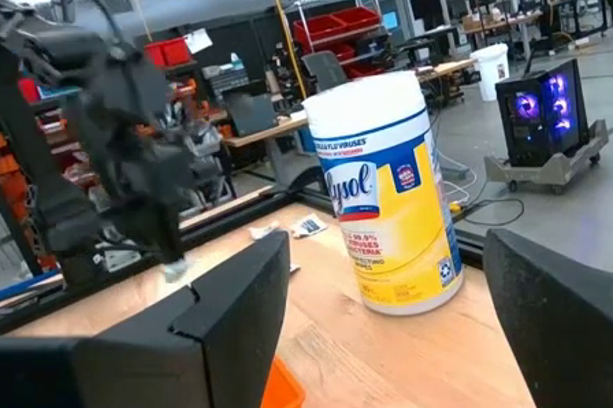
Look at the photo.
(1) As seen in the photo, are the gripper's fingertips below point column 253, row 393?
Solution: No.
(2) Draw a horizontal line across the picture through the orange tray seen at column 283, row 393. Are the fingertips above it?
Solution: Yes.
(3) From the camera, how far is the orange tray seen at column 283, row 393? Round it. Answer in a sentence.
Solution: Seen from the camera, the orange tray seen at column 283, row 393 lies at a depth of 28 cm.
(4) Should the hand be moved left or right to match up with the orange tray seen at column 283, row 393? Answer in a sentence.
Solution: The lateral correction needed for the orange tray seen at column 283, row 393 is to the left.
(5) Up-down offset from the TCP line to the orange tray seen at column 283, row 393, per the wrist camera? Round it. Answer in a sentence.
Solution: The vertical component of the orange tray seen at column 283, row 393's offset from the gripper axis, in the wrist image, is 18 cm down.
